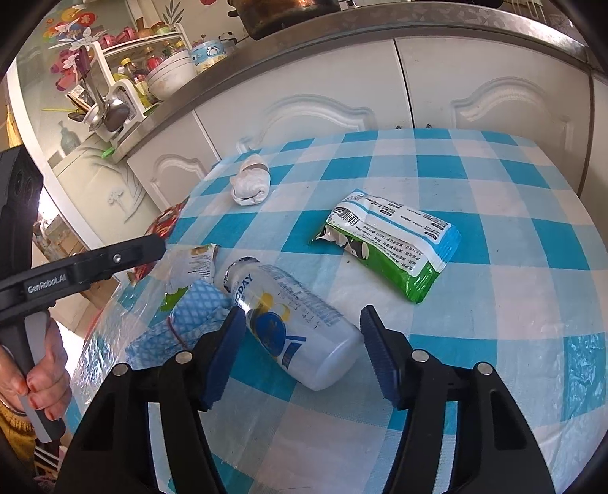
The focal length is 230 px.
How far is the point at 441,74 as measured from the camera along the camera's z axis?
230mm

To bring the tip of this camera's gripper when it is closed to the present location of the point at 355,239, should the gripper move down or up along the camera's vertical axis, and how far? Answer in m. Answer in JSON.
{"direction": "up", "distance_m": 0.044}

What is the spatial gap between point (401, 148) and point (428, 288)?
0.22 metres

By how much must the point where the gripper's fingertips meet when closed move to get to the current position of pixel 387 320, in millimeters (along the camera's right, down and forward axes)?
(48, 5, 2)

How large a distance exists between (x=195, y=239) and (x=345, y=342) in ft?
0.79

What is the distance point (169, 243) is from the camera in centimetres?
29.2

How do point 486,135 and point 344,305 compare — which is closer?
point 344,305

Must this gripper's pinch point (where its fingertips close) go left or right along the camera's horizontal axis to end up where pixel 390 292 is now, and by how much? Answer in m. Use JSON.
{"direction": "right", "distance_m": 0.054}

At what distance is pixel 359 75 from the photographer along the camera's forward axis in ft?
0.92

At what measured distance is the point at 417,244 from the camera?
0.14 m

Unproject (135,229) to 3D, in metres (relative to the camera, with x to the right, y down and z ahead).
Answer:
(-0.642, -0.083, 0.710)

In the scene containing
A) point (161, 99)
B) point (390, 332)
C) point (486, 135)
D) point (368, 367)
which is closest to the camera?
point (390, 332)

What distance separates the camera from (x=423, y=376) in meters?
0.06

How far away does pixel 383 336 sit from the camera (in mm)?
88

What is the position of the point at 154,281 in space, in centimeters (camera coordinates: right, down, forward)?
(-18.3, 3.7, 24.0)

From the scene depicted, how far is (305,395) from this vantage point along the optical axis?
0.377 ft

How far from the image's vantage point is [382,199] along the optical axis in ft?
0.60

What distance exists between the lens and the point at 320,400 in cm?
11.1

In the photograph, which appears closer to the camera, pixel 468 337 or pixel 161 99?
pixel 468 337

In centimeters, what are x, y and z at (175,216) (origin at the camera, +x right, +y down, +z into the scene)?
(-9.7, -2.6, 15.4)

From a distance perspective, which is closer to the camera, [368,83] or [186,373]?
[186,373]

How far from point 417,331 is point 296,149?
0.34 meters

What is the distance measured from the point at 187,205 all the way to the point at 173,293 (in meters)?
0.23

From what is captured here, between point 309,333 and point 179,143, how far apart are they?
57.9cm

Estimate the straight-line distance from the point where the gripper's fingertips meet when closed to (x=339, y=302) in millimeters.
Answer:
31

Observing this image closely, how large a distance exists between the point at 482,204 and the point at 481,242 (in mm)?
49

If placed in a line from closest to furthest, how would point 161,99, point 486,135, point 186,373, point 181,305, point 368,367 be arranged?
point 186,373 → point 368,367 → point 181,305 → point 486,135 → point 161,99
